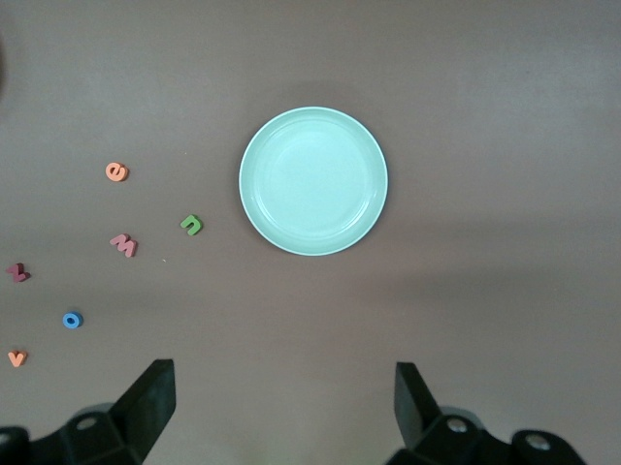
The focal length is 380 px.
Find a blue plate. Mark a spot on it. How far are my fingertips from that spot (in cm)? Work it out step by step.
Where the fingertips would meet: at (288, 370), depth ≈ 16.4 cm
Blue plate: at (313, 174), depth ≈ 52.0 cm
Forward = object depth − fingertip depth = 52.0 − 16.4 = 35.6 cm
Right of the fingertips ≈ 1.2 cm
Down from the fingertips ≈ -14.2 cm
Distance = √(forward² + right² + down²) = √(35.6² + 1.2² + (-14.2)²) = 38.3 cm
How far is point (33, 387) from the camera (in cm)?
60.1
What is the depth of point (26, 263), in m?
0.554
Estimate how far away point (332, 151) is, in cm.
51.2
